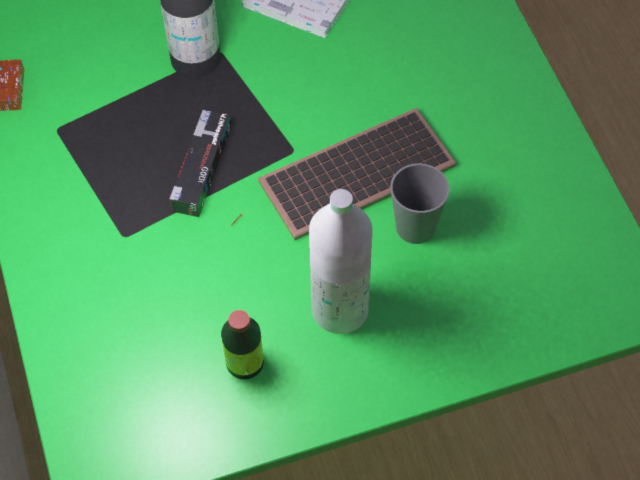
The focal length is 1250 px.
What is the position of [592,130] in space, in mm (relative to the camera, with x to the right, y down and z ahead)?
(689, -277, 3153)

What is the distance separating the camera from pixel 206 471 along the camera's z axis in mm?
1792

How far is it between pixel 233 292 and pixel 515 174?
50.7 cm

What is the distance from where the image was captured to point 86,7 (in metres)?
2.251

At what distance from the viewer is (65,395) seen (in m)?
1.855

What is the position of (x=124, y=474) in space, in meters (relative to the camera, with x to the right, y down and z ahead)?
(-0.281, 0.337, 1.790)

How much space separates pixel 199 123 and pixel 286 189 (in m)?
0.188

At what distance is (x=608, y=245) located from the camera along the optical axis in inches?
78.02

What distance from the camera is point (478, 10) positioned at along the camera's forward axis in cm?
223.9

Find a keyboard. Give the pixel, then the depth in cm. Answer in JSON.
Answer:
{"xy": [353, 169], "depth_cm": 204.2}

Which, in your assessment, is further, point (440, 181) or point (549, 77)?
point (549, 77)

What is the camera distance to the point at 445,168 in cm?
204.8

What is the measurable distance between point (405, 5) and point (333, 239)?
2.326 ft

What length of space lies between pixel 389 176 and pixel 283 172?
0.173 metres

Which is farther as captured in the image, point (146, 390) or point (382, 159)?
point (382, 159)

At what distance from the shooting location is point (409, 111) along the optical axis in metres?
2.106

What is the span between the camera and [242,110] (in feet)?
6.977

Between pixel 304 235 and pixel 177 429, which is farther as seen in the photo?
pixel 304 235

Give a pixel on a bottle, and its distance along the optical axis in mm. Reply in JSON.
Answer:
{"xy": [242, 345], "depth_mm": 1779}
